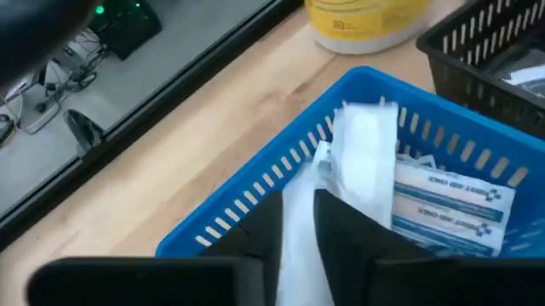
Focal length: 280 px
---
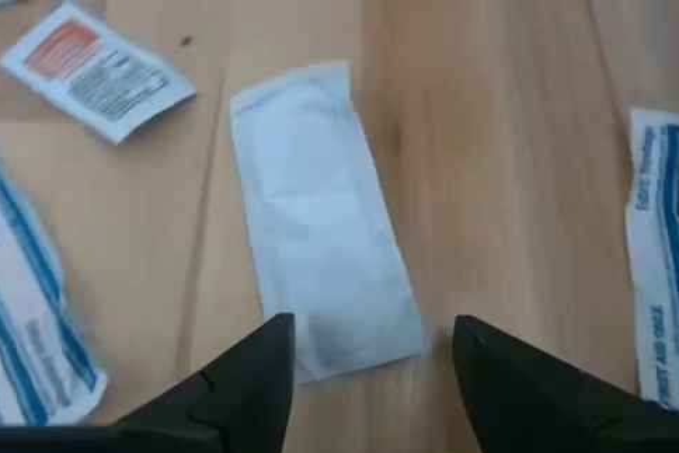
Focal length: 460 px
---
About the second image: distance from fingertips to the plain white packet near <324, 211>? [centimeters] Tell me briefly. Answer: The plain white packet near <324, 211> is 3.6 centimetres away.
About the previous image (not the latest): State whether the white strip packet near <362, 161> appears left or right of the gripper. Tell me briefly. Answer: The white strip packet near <362, 161>? right.
